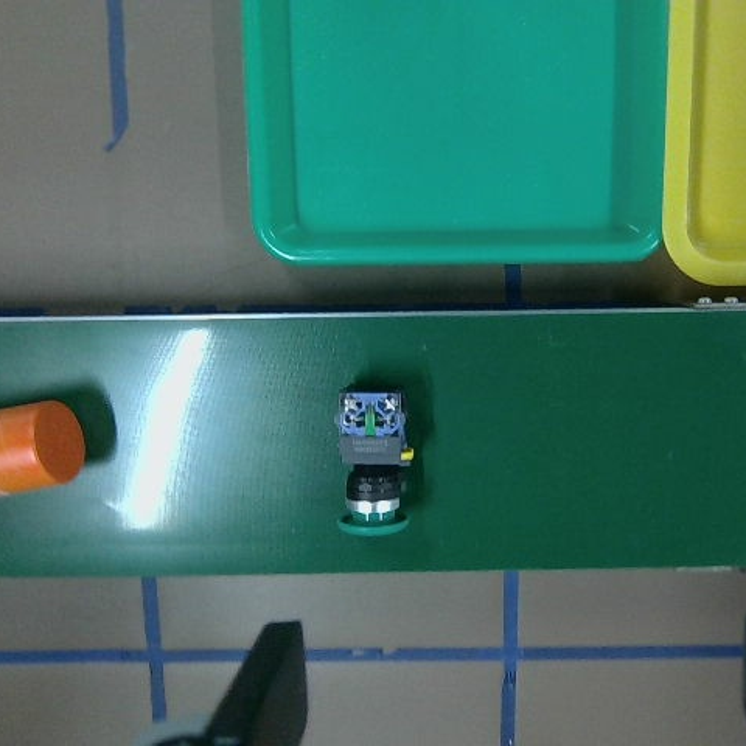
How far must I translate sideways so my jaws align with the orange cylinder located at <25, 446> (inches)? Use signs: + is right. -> -9.6
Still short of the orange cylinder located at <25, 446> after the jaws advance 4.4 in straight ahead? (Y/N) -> Y.
